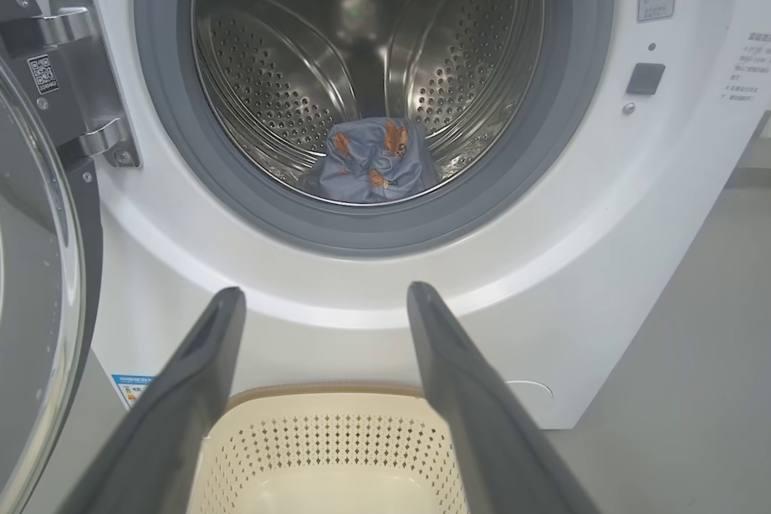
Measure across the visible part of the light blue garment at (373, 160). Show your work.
Real span ≈ 13.4 cm
Endpoints: (319, 160), (432, 160)
Span in the image = 432 − 319 = 113 px
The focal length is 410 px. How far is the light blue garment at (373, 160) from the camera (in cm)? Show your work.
Depth = focal length × real span / span in the image = 410 × 13.4 / 113 = 48.6 cm
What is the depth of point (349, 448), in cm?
47.5
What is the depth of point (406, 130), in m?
0.472
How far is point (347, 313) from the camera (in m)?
0.405
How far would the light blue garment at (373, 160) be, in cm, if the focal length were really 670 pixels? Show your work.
Depth = focal length × real span / span in the image = 670 × 13.4 / 113 = 79.5 cm
